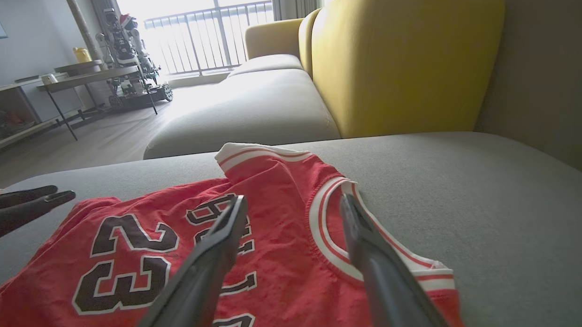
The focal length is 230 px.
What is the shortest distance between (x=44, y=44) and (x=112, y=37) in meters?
0.725

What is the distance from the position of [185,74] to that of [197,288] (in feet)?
13.221

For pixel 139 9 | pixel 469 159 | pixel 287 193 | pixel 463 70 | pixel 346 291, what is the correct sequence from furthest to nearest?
pixel 139 9, pixel 463 70, pixel 469 159, pixel 287 193, pixel 346 291

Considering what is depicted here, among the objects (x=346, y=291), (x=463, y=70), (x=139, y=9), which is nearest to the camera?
(x=346, y=291)

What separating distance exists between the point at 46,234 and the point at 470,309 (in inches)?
17.51

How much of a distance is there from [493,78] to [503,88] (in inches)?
1.34

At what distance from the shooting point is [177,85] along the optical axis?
342.5 cm

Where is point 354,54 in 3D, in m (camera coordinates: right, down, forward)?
(0.140, -0.241, 0.514)

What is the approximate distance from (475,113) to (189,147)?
703 mm

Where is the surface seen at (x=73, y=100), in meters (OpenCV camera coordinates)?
(-2.176, -0.636, 2.234)

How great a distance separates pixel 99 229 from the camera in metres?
0.213

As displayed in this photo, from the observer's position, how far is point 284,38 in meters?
2.395

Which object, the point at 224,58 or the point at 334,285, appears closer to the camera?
the point at 334,285

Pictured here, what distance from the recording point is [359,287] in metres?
0.172

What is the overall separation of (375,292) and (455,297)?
145 mm

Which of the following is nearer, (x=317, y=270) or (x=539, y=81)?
(x=317, y=270)

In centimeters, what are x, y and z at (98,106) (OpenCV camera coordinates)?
(-213.0, -63.4, 249.5)

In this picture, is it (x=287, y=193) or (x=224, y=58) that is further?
(x=224, y=58)

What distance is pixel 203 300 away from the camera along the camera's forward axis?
6.4 cm

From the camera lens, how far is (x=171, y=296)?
6.0 cm

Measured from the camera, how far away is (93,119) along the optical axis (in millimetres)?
2317

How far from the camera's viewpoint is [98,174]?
41.7cm

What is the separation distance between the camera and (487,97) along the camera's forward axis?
0.508m
